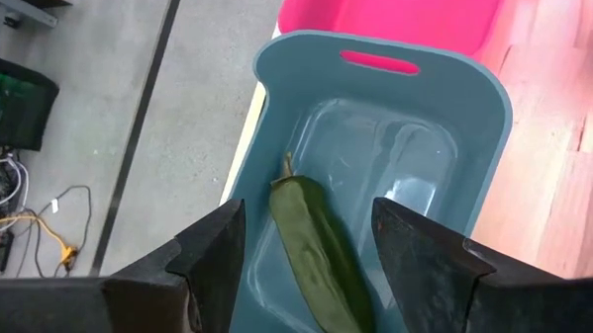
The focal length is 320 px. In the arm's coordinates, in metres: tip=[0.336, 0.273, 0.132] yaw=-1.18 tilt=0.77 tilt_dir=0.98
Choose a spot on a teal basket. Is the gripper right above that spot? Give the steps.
Teal basket: pixel (474, 107)
Going straight down, the gripper lands at: (385, 230)
Gap right in the image ≈ 0.060 m
Gap up in the image ≈ 0.059 m
Image right, in the arm's axes = (cos(yaw), sin(yaw)) = (cos(-1.18), sin(-1.18)) = (0.381, -0.925)
Image up, in the arm's axes = (-sin(yaw), cos(yaw)) = (0.925, 0.381)
Move = gap right × image right + gap up × image up = 0.060 × (0.381, -0.925) + 0.059 × (0.925, 0.381) = (0.077, -0.033) m
Target = tip + move = (0.336, 0.273) + (0.077, -0.033) = (0.413, 0.240) m
Distance to move = √(0.077² + (-0.033)²) = 0.084 m
Lined up (within 0.02 m)? 0.084 ≥ 0.02, so no
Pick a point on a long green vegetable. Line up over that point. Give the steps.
Long green vegetable: pixel (318, 244)
Going straight down, the gripper lands at: (385, 230)
Gap right in the image ≈ -0.038 m
Gap up in the image ≈ -0.009 m
Image right, in the arm's axes = (cos(yaw), sin(yaw)) = (cos(-1.18), sin(-1.18)) = (0.381, -0.925)
Image up, in the arm's axes = (-sin(yaw), cos(yaw)) = (0.925, 0.381)
Move = gap right × image right + gap up × image up = -0.038 × (0.381, -0.925) + (-0.009) × (0.925, 0.381) = (-0.023, 0.032) m
Target = tip + move = (0.336, 0.273) + (-0.023, 0.032) = (0.313, 0.305) m
Distance to move = √((-0.023)² + 0.032²) = 0.039 m
Lined up before moving (within 0.02 m)? 0.039 ≥ 0.02, so no
